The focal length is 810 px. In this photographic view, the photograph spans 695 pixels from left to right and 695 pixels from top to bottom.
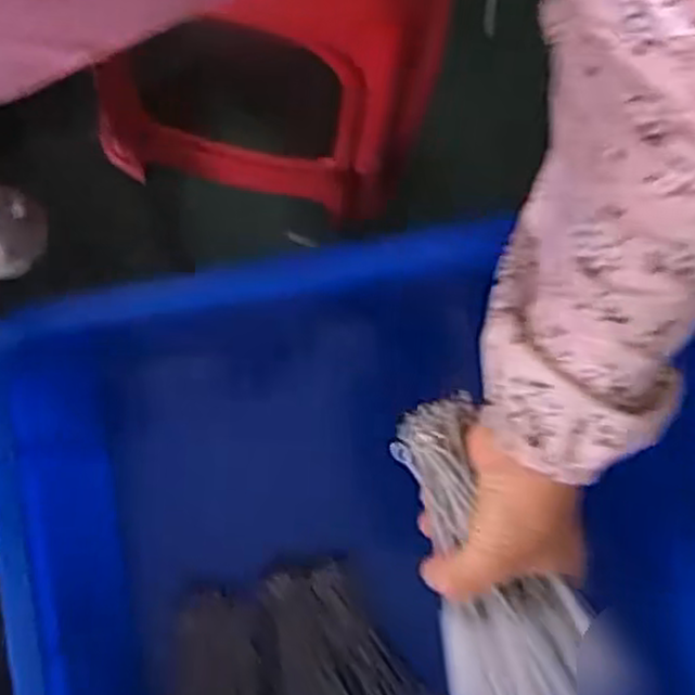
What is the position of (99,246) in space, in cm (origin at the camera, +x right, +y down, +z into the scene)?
(-29.0, -11.8, 90.4)

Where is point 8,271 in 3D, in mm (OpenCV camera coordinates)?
(-336, -75, 758)

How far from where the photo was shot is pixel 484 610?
44.8cm

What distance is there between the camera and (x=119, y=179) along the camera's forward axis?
0.917 m

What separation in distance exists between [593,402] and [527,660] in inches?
5.66

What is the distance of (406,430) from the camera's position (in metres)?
0.472

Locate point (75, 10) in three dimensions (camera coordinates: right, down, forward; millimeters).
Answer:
(-152, -190, 423)

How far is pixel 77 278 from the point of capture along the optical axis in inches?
35.09

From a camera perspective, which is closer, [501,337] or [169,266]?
[501,337]

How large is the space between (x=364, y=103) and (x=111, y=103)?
0.354m

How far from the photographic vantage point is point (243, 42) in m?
0.839

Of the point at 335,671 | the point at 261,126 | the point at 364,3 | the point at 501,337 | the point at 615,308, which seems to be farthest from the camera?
the point at 261,126

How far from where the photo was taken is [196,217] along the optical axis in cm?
92.8

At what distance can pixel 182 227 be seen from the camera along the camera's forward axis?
0.925 m

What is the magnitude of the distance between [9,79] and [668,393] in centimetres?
45.2

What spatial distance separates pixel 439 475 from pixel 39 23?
13.47 inches

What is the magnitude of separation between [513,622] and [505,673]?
0.026m

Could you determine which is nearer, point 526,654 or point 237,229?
point 526,654

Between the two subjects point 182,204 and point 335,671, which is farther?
point 182,204

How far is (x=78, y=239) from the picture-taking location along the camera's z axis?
2.943ft

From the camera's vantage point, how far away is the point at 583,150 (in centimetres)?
36.3

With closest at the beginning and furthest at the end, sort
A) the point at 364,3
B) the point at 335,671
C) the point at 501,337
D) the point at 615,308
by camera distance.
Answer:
the point at 615,308 → the point at 501,337 → the point at 364,3 → the point at 335,671

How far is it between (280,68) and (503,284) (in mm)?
535
